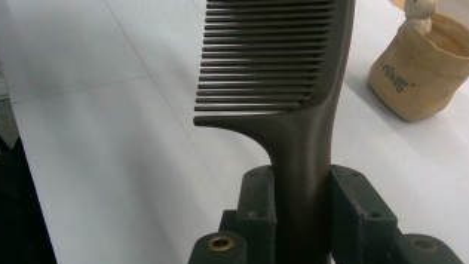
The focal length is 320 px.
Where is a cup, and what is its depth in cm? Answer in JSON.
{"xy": [426, 70], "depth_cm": 28.1}
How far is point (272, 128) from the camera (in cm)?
8.7
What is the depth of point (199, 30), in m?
0.348
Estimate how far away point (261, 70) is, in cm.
9.0
